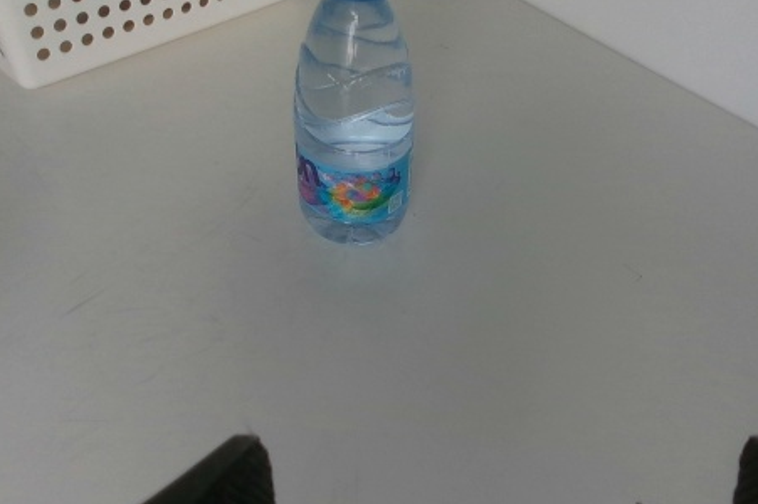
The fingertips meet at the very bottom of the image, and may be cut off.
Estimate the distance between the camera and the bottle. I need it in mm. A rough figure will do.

The camera is 398mm from the bottle.

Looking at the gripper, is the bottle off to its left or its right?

My answer: left.

